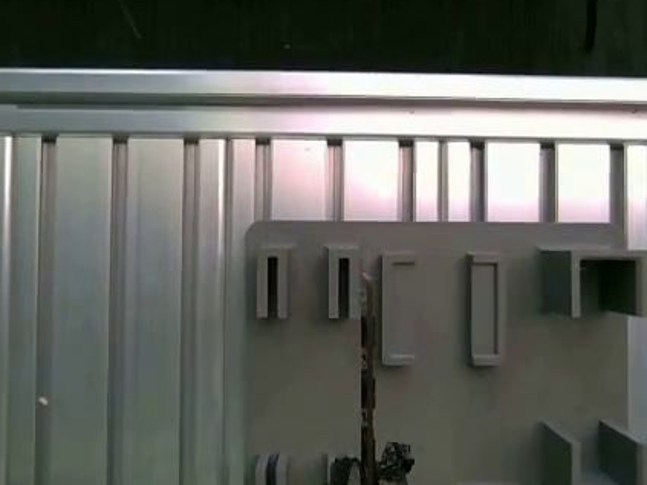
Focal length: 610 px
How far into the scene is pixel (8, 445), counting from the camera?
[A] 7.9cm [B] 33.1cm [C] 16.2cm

B

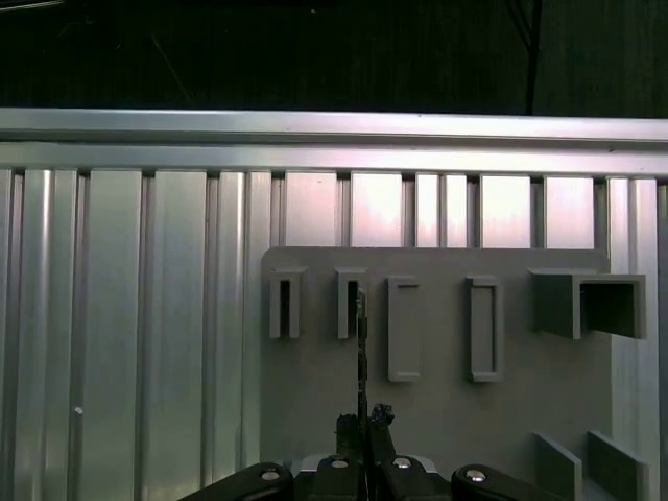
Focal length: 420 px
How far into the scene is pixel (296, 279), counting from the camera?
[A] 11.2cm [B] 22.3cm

B

